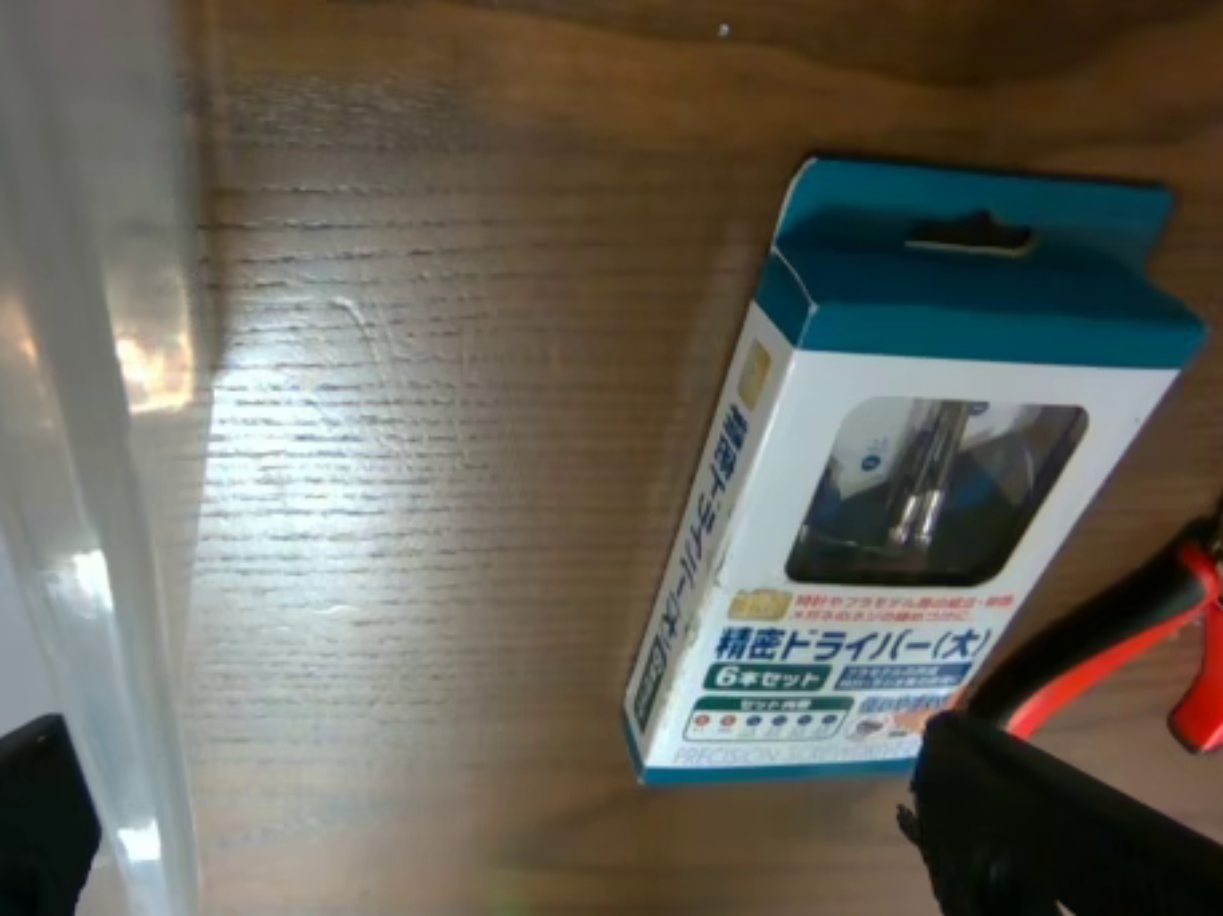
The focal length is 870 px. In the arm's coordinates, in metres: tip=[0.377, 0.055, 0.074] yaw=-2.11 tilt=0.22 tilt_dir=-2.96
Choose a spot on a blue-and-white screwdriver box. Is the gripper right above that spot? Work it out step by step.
Blue-and-white screwdriver box: pixel (964, 346)
Going straight down, the gripper lands at: (425, 396)
Gap right in the picture ≈ 0.091 m
Gap up in the picture ≈ 0.017 m
Picture right, in the arm's axes = (cos(yaw), sin(yaw)) = (cos(-2.11), sin(-2.11)) = (-0.513, -0.858)
Picture up, in the arm's axes = (-sin(yaw), cos(yaw)) = (0.858, -0.513)
Move = gap right × picture right + gap up × picture up = 0.091 × (-0.513, -0.858) + 0.017 × (0.858, -0.513) = (-0.032, -0.087) m
Target = tip + move = (0.377, 0.055) + (-0.032, -0.087) = (0.345, -0.032) m
Length of the move = √((-0.032)² + (-0.087)²) = 0.093 m
Lined up (within 0.02 m)? 0.093 ≥ 0.02, so no
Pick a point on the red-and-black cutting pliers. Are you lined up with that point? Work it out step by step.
Red-and-black cutting pliers: pixel (1208, 579)
Going straight down, the gripper lands at: (425, 396)
Gap right in the picture ≈ 0.186 m
Gap up in the picture ≈ -0.056 m
Picture right, in the arm's axes = (cos(yaw), sin(yaw)) = (cos(-2.11), sin(-2.11)) = (-0.513, -0.858)
Picture up, in the arm's axes = (-sin(yaw), cos(yaw)) = (0.858, -0.513)
Move = gap right × picture right + gap up × picture up = 0.186 × (-0.513, -0.858) + (-0.056) × (0.858, -0.513) = (-0.143, -0.131) m
Target = tip + move = (0.377, 0.055) + (-0.143, -0.131) = (0.234, -0.076) m
Length of the move = √((-0.143)² + (-0.131)²) = 0.194 m
Lined up (within 0.02 m)? 0.194 ≥ 0.02, so no
